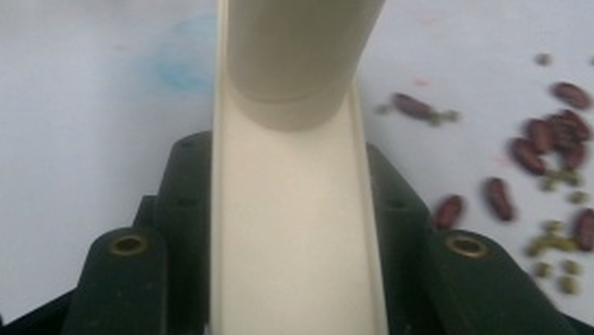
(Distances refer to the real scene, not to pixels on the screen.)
point (558, 207) to point (379, 260) straight line:
5in.
depth to point (265, 306):
3in.
point (379, 260) distance from viewpoint:
3in.
point (265, 306) distance from point (403, 52):
6in.
estimated depth of point (457, 108):
8in.
point (216, 284) camera range:
3in.
farther one between point (403, 52) and point (558, 207):
Point (403, 52).
